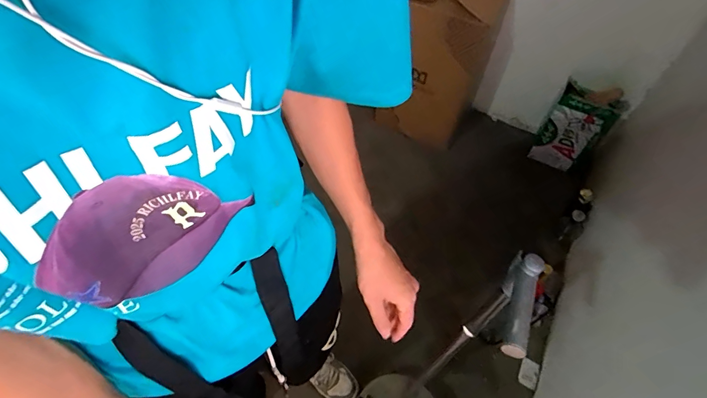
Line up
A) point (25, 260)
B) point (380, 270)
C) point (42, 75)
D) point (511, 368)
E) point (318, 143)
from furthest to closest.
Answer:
point (511, 368) > point (380, 270) > point (318, 143) > point (25, 260) > point (42, 75)

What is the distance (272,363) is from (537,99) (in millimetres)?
1479

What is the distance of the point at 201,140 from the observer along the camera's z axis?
0.24 meters

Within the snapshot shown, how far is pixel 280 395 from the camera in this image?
118.9cm

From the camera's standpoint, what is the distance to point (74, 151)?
202 millimetres

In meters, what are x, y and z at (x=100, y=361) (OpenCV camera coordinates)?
(-0.247, 0.158, 0.385)

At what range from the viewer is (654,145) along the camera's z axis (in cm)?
137.6

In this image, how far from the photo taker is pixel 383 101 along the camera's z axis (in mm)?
369

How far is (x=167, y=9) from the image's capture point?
7.09 inches

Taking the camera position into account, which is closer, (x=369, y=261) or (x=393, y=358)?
(x=369, y=261)

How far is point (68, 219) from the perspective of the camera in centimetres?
22.0

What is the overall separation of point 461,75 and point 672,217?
2.646 feet

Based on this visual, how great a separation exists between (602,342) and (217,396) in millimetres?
1099

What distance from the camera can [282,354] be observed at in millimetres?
521

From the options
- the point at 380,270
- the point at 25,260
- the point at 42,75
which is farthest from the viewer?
the point at 380,270

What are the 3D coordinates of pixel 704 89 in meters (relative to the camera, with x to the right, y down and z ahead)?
(1.018, -0.318, 1.132)

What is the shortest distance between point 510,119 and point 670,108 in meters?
0.59

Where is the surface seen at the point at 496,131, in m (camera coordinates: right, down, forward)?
(0.649, -0.307, 1.779)

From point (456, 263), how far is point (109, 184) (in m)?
1.38

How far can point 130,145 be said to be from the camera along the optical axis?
212mm

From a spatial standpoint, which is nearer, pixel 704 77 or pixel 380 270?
pixel 380 270

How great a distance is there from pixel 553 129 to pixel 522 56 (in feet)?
1.08

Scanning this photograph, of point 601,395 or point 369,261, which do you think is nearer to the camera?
point 369,261
